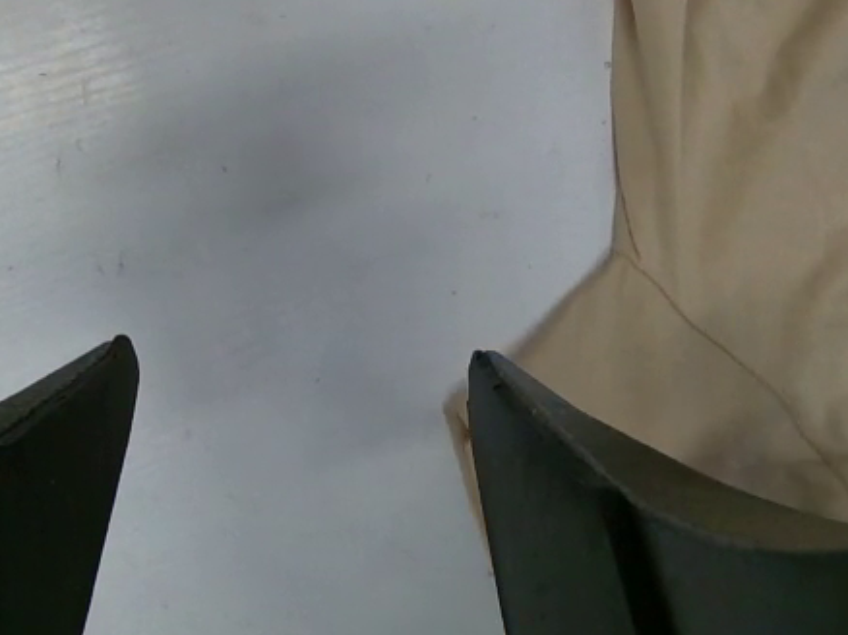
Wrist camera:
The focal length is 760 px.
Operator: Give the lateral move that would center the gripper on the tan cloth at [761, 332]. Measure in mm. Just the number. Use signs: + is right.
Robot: +204
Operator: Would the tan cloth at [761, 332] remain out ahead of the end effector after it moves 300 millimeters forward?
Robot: Nope
